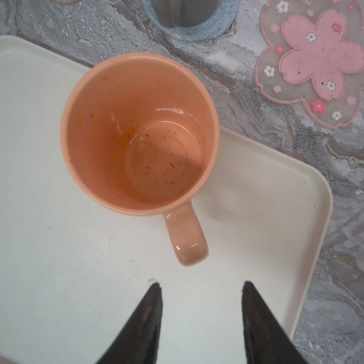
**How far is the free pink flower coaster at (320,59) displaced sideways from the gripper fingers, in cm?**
13.7 to the right

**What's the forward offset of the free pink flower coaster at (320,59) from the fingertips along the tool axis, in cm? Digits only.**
19.4

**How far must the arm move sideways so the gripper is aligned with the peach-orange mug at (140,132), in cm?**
5.4 to the left

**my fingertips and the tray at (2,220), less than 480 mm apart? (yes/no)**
yes

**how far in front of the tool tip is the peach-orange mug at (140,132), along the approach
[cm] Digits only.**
13.0

